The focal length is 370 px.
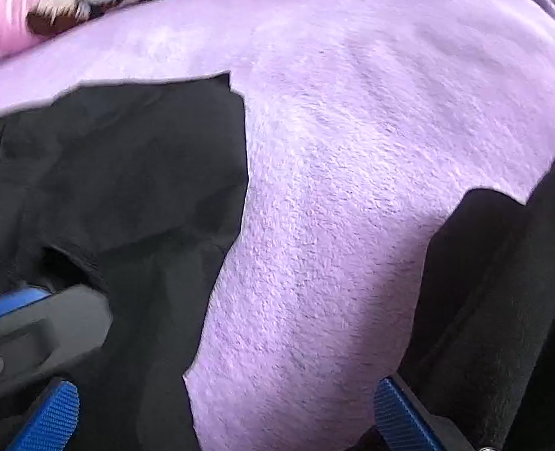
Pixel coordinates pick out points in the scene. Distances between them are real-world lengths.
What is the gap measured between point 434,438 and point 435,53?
17.09 inches

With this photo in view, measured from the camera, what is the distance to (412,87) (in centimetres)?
36.0

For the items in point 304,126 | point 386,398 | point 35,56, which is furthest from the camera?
point 35,56

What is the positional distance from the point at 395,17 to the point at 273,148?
327mm

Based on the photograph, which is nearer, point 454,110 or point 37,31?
point 454,110

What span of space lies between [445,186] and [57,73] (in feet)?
2.096

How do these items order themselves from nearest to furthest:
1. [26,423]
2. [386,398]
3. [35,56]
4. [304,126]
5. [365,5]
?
[26,423] → [386,398] → [304,126] → [365,5] → [35,56]

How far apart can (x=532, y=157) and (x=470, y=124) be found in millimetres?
68

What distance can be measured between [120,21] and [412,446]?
769 millimetres

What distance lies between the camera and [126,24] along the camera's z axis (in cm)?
58.7

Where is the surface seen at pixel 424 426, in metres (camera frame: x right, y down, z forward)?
(0.040, 0.050, 0.080)

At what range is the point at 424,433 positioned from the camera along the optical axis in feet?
0.254

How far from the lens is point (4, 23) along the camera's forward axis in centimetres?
53.8

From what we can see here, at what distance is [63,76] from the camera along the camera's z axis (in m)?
0.530

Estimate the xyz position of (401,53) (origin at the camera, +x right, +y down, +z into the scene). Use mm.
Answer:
(154, -213, 400)

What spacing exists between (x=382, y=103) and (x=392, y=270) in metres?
0.195

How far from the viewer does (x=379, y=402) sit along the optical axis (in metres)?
0.103

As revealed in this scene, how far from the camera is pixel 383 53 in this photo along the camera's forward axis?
407 millimetres

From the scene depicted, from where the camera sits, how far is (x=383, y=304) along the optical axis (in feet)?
0.680

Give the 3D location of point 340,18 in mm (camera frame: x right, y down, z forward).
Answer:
(99, -303, 472)

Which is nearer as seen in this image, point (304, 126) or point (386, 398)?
point (386, 398)

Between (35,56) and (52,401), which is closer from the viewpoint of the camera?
(52,401)

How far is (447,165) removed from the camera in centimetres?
27.2
